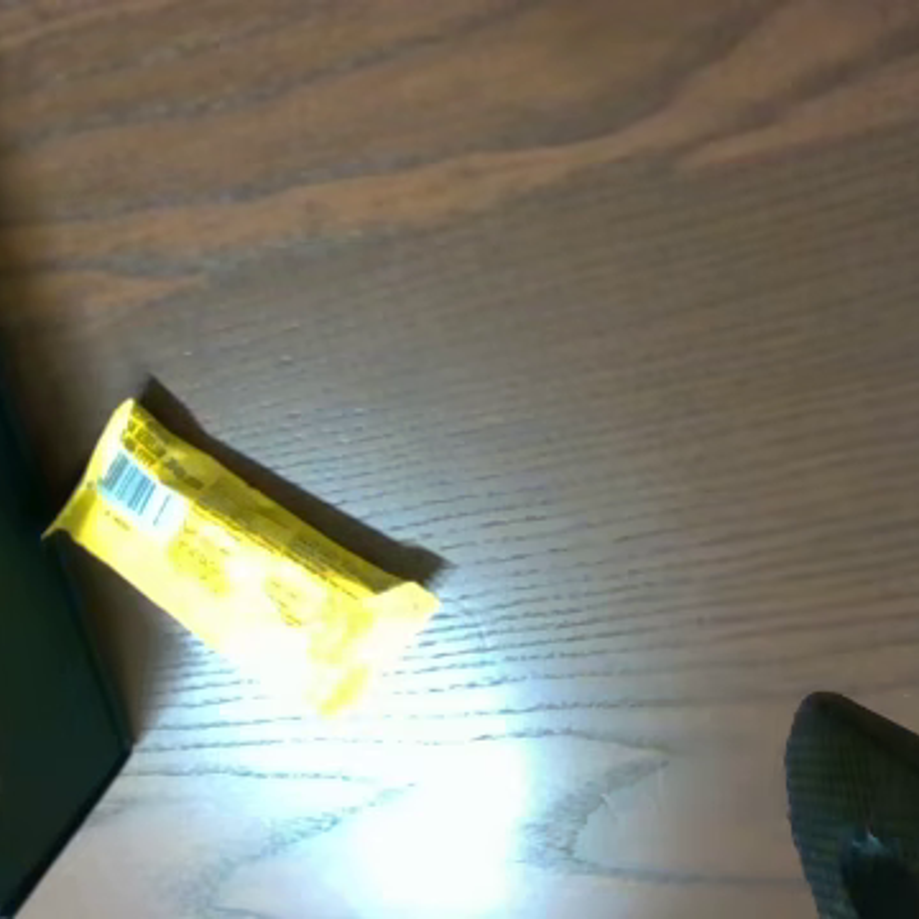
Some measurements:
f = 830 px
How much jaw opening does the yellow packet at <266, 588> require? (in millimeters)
51 mm
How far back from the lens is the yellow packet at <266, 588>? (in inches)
10.2 in
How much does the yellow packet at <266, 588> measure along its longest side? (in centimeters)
11.4 cm
